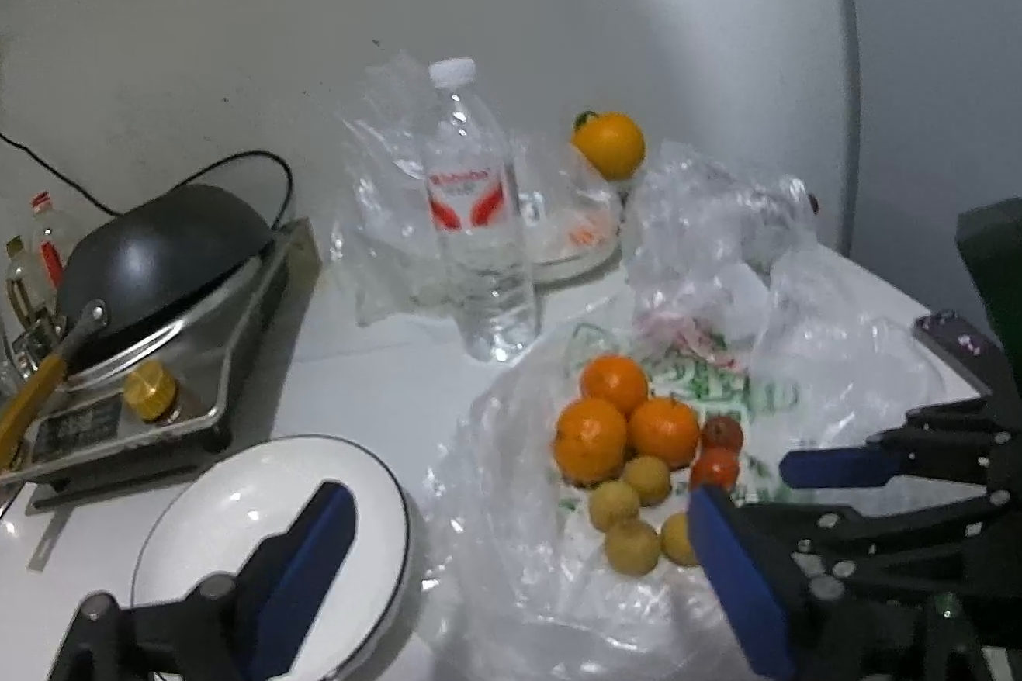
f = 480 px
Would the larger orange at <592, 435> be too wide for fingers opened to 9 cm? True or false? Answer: false
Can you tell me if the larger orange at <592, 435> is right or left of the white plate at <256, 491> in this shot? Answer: right
